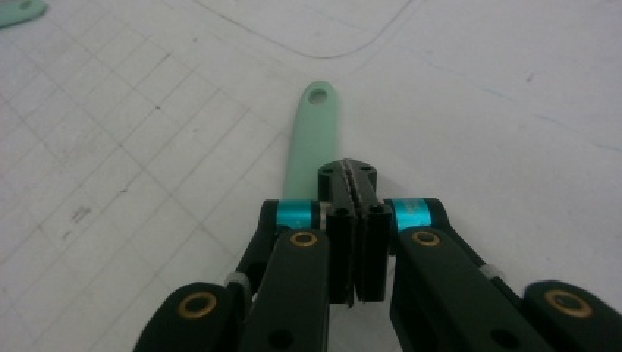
The scene depth at point 119,195 is 0.133 metres.
The real-world distance between point 201,150 and point 210,145 is approximately 0.004 metres.
As far as I can tell, point 464,65 is 0.126 metres from the camera.
In camera coordinates, point 210,145 has a depth of 0.134 metres.
Seen from the camera, point 201,150 lies at a depth of 0.134 metres.
The distance from the camera to point 250,204 is 0.121 metres.
Relative to the camera, point 115,165 sits at a depth of 0.139 metres.
